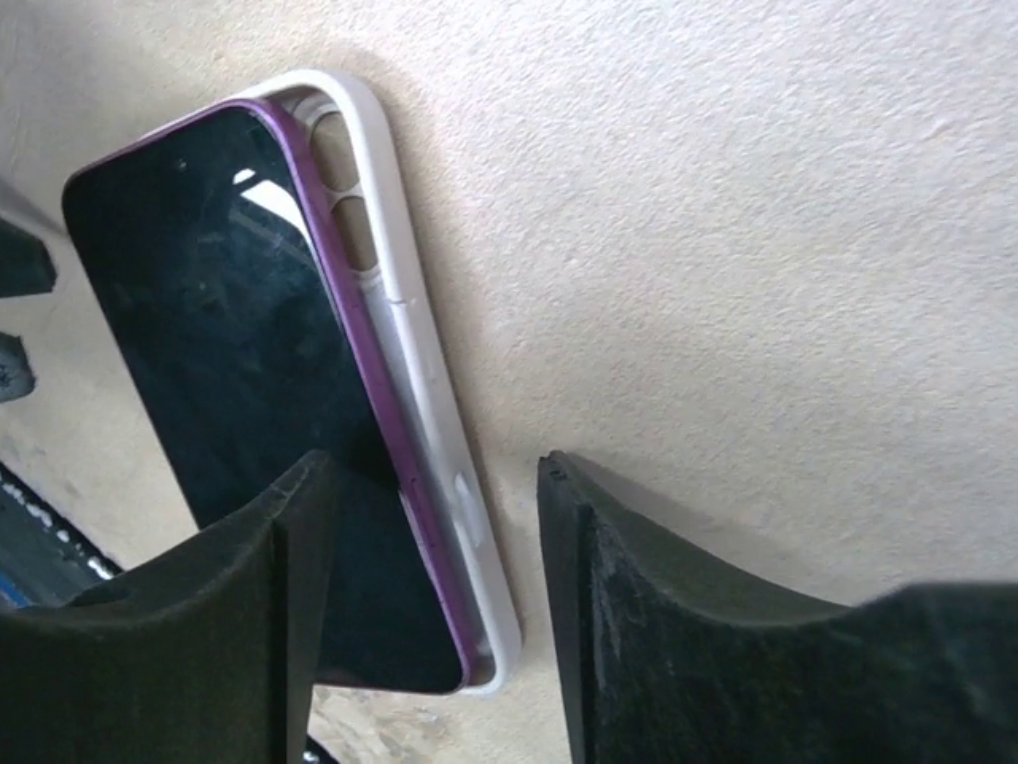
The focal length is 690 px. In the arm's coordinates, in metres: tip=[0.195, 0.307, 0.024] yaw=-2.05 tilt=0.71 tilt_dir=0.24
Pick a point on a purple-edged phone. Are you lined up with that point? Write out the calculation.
Purple-edged phone: at (199, 222)
Going straight down, the gripper lands at: (442, 458)
Offset right in the image ≈ -0.053 m
Offset up in the image ≈ 0.049 m
Image right, in the arm's axes = (cos(yaw), sin(yaw)) = (cos(-2.05), sin(-2.05)) = (-0.461, -0.887)
Image up, in the arm's axes = (-sin(yaw), cos(yaw)) = (0.887, -0.461)
Move = offset right × image right + offset up × image up = -0.053 × (-0.461, -0.887) + 0.049 × (0.887, -0.461) = (0.068, 0.024) m
Target = tip + move = (0.195, 0.307) + (0.068, 0.024) = (0.263, 0.331) m
Length of the move = √(0.068² + 0.024²) = 0.072 m
Lined up (within 0.02 m)? 0.072 ≥ 0.02, so no
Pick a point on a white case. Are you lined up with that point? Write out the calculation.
White case: at (310, 91)
Going straight down, the gripper lands at: (442, 458)
Offset right in the image ≈ -0.029 m
Offset up in the image ≈ 0.075 m
Image right, in the arm's axes = (cos(yaw), sin(yaw)) = (cos(-2.05), sin(-2.05)) = (-0.461, -0.887)
Image up, in the arm's axes = (-sin(yaw), cos(yaw)) = (0.887, -0.461)
Move = offset right × image right + offset up × image up = -0.029 × (-0.461, -0.887) + 0.075 × (0.887, -0.461) = (0.080, -0.009) m
Target = tip + move = (0.195, 0.307) + (0.080, -0.009) = (0.275, 0.298) m
Length of the move = √(0.080² + (-0.009)²) = 0.081 m
Lined up (within 0.02 m)? 0.081 ≥ 0.02, so no
